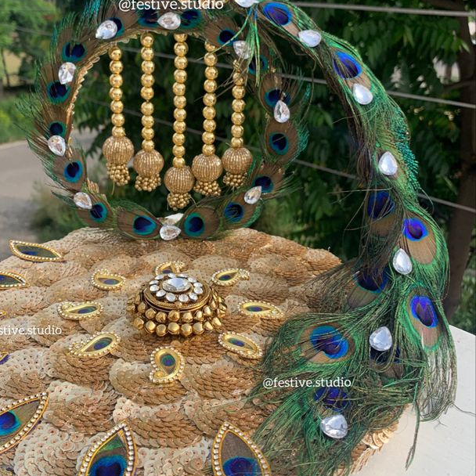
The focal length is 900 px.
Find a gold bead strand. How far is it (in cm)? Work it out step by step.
Position in the image: (179, 167)
Edge pixels: (178, 207), (181, 33)
Size in the image = √((181 − 178)² + (207 − 33)²) = 174 px
Actual size ≈ 12.6 cm
Depth = focal length × actual size ÷ size in the image = 900 × 12.6 ÷ 174 = 65.2 cm
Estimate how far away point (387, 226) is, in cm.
56.2
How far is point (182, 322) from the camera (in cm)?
56.8
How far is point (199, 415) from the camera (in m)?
0.512
